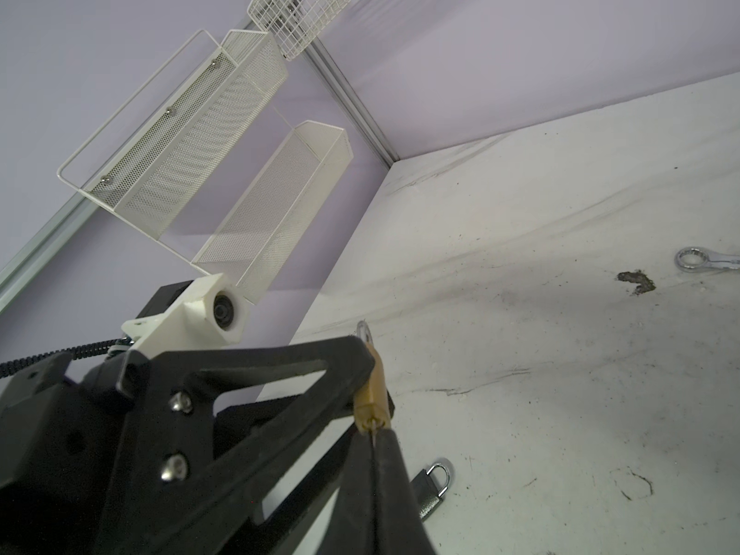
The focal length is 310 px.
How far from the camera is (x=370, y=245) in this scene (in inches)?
25.48

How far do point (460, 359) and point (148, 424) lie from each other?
339mm

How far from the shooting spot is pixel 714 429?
0.737ft

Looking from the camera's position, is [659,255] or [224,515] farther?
[659,255]

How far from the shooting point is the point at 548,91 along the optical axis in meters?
0.49

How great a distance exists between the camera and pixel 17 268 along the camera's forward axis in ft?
1.38

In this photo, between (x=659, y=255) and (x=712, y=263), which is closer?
(x=712, y=263)

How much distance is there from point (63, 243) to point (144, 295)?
12.3 cm

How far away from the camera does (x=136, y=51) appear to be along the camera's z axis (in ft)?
1.56

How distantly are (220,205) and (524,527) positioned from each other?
1.969ft

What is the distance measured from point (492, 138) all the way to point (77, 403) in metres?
0.64

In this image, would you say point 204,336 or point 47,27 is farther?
point 47,27

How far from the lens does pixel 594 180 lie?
1.288 feet

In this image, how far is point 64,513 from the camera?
80 millimetres

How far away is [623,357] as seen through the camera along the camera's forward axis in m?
0.28

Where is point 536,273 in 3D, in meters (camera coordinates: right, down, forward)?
(0.202, -0.005, 0.376)

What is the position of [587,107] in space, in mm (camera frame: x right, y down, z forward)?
(342, -251, 482)

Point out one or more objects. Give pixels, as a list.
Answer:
- key (373, 428)
